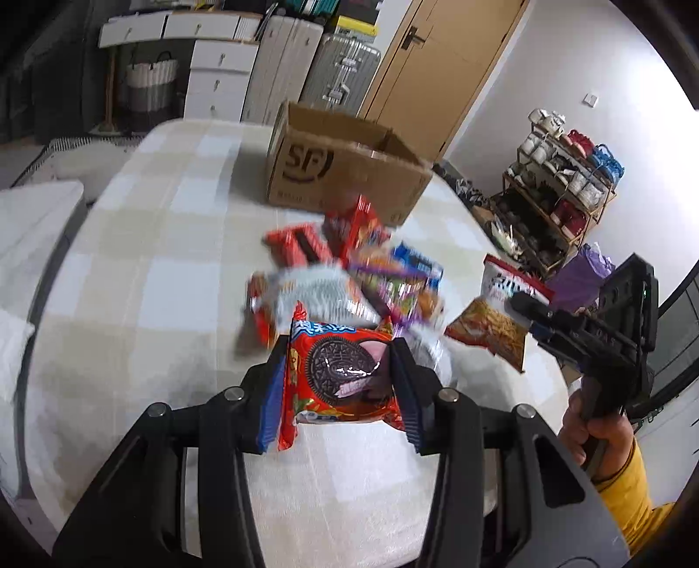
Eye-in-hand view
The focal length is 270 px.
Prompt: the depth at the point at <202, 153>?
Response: Roughly 40.3 cm.

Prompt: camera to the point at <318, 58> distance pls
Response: I'd estimate 130.6 cm.

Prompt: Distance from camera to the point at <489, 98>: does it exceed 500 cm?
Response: No.

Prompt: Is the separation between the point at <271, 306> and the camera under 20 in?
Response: Yes.

